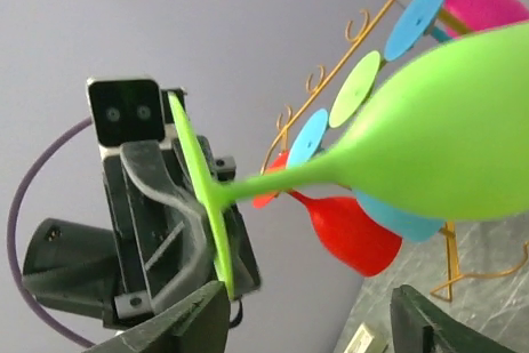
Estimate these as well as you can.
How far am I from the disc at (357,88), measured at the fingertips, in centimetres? 29
